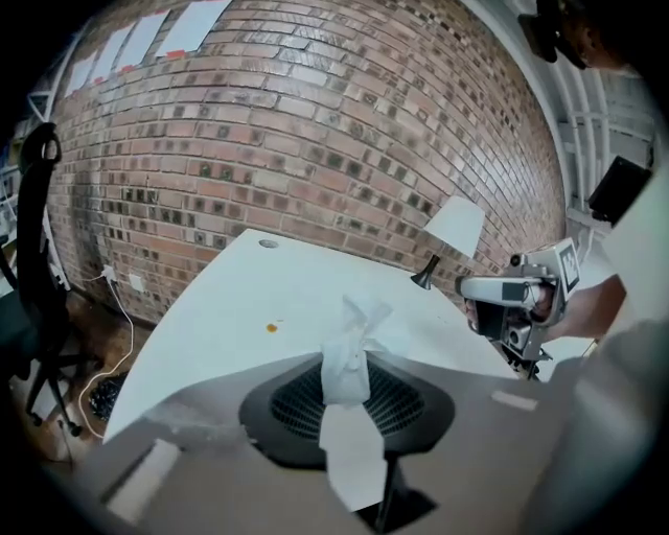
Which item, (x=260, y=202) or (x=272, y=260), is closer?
(x=272, y=260)

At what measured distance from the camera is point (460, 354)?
292 mm

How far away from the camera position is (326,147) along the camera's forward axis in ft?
1.357

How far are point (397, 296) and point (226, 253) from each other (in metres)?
0.462

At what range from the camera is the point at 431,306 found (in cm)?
46.4

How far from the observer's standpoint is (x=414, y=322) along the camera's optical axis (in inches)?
13.76

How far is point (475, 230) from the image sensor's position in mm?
433

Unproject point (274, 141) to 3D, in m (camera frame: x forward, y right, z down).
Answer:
(0.374, -0.193, -0.395)

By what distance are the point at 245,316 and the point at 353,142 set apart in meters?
0.553

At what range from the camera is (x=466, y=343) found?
1.127ft

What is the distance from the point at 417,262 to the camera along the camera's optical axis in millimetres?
712

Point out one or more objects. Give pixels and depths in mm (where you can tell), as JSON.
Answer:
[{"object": "white tissue", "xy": [352, 338]}, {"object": "white lamp", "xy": [452, 233], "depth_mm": 452}, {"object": "brick wall", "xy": [315, 126], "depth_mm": 374}, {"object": "office chair", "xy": [37, 262]}]

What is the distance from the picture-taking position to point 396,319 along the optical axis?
0.337 meters

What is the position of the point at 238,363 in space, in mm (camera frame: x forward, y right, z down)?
(150, -115, 104)

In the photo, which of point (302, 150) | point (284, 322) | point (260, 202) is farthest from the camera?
point (260, 202)

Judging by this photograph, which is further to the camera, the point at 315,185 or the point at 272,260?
the point at 315,185

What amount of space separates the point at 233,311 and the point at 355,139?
0.565m

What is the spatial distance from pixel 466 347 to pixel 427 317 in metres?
0.138
